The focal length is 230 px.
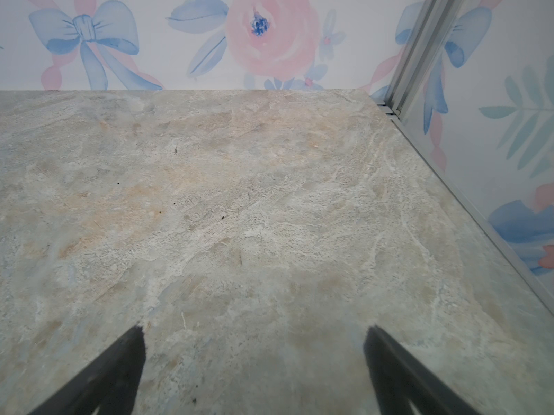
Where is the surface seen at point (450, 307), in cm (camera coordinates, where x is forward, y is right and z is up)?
(18.7, 13.0, -7.1)

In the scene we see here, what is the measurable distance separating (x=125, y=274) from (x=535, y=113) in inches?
16.37

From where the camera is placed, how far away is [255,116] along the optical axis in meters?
0.352

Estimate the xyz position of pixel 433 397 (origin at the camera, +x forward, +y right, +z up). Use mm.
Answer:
(64, 40, -46)

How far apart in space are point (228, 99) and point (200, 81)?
0.059 m

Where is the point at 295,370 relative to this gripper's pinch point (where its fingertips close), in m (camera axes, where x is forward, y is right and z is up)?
(0.059, 0.020, -0.049)

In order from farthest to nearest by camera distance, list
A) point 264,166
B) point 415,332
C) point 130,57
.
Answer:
point 130,57
point 264,166
point 415,332

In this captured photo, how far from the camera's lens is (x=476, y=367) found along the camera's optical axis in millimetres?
164

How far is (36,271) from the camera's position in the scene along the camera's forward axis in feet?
0.568

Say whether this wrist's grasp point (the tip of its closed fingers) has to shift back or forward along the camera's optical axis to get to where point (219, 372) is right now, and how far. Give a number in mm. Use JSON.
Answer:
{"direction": "forward", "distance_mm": 54}

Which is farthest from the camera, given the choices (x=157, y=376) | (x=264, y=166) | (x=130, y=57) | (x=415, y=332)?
(x=130, y=57)

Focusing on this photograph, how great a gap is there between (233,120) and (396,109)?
29.1 centimetres

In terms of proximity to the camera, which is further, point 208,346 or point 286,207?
point 286,207

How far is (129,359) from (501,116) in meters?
0.399

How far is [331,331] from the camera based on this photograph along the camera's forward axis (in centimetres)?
17.0

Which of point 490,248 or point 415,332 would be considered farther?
point 490,248

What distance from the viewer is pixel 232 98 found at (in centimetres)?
38.3

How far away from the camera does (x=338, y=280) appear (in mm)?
193

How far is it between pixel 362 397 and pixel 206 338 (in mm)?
105

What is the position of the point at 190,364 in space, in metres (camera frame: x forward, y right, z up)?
(0.149, -0.057, -0.096)

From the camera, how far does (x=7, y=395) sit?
0.417ft

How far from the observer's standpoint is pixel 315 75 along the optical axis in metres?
0.410

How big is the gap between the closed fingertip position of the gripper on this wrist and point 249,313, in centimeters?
8.2

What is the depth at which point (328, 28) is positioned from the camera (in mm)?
366

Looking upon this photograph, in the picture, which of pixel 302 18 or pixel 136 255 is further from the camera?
pixel 302 18

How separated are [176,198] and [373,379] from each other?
212 mm

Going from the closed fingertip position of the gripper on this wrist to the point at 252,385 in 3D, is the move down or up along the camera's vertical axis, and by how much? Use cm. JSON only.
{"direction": "down", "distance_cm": 5.5}
